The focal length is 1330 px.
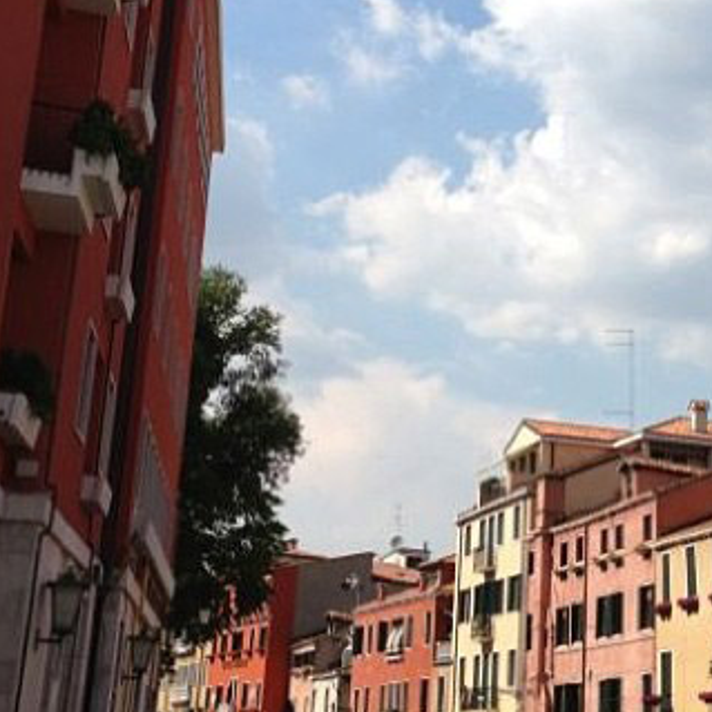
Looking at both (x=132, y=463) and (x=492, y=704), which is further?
(x=492, y=704)

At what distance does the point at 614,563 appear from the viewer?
46.7 m

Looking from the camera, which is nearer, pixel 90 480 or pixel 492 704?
pixel 90 480

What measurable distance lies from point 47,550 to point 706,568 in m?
28.7

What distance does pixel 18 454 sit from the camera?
15.5 meters

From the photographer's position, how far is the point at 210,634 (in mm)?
37824

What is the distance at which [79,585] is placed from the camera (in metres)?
15.6

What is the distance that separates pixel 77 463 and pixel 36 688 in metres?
3.70

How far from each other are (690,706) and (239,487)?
15.7 metres

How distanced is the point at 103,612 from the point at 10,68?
361 inches

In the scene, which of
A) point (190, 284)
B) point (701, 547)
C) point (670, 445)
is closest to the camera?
point (190, 284)

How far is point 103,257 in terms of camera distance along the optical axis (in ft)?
63.7

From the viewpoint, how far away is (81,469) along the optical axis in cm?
1911

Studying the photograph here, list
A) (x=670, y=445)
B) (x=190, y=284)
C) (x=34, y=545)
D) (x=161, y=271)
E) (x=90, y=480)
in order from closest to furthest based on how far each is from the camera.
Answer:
(x=34, y=545), (x=90, y=480), (x=161, y=271), (x=190, y=284), (x=670, y=445)

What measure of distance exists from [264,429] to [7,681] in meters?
22.1

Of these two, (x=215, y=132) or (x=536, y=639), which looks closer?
(x=215, y=132)

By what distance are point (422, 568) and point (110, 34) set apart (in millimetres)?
52496

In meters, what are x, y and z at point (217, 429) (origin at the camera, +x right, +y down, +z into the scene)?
(-3.75, 2.03, 36.57)

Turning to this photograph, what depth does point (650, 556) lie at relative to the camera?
44.1 meters

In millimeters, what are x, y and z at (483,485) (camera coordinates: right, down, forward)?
(5962, 6076, 61902)

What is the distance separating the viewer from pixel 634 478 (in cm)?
4822

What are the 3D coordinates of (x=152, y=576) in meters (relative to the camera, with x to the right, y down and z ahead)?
(-4.25, 4.65, 28.12)

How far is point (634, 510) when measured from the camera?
149 ft
